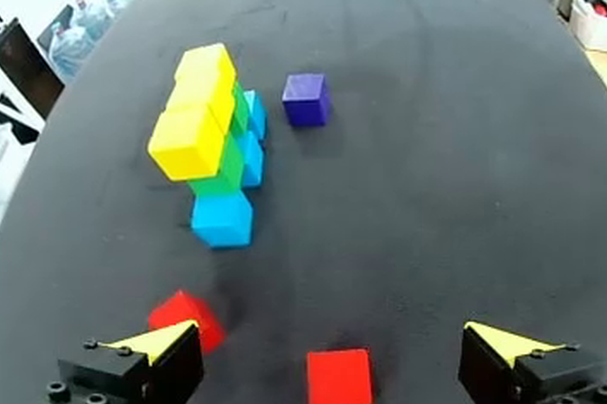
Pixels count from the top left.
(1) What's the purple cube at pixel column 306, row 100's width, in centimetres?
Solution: ~3.6 centimetres
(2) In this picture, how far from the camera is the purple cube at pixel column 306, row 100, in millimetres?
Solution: ~266 millimetres
